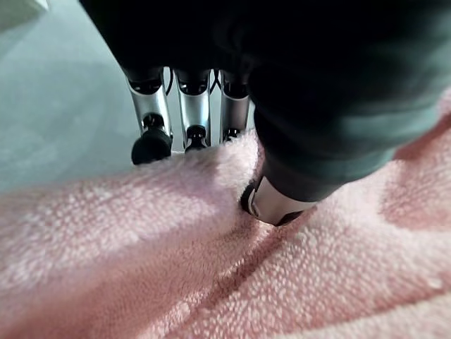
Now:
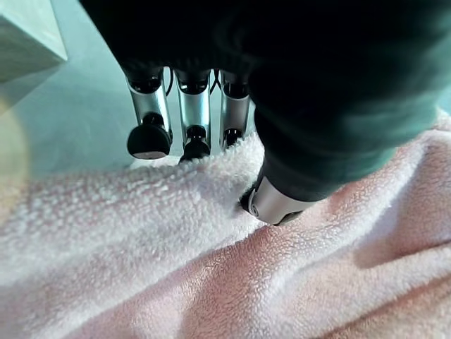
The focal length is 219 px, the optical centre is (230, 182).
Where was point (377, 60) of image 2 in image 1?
on the gripper
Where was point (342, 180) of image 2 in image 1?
on the gripper
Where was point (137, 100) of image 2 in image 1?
on the gripper
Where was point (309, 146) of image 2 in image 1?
on the gripper
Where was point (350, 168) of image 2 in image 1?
on the gripper
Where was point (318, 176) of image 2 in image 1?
on the gripper
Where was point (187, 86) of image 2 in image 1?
on the gripper
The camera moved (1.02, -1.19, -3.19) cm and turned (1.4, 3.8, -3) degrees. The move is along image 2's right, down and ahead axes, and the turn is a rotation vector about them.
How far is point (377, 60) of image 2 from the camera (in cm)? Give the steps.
Match in image 1: it moves with the camera, so can't triangulate
Depth: about 4.2 cm
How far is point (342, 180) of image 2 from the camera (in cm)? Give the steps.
Match in image 1: it moves with the camera, so can't triangulate
Depth: about 7.0 cm
